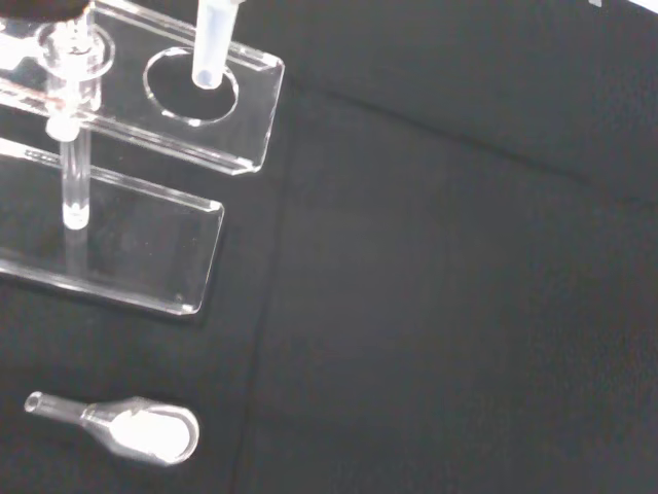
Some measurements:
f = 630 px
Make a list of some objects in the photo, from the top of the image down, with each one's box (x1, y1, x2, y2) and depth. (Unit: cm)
clear acrylic rack: [0, 0, 284, 315]; 30.0 cm
clear glass tube: [60, 129, 90, 231]; 37.5 cm

